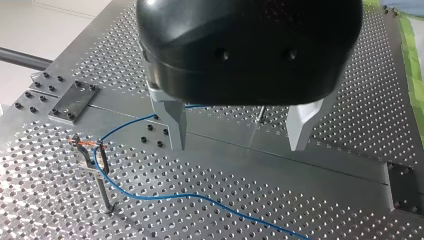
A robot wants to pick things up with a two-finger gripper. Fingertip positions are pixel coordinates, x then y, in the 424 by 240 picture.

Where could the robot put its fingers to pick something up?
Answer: [[83, 169], [105, 145]]

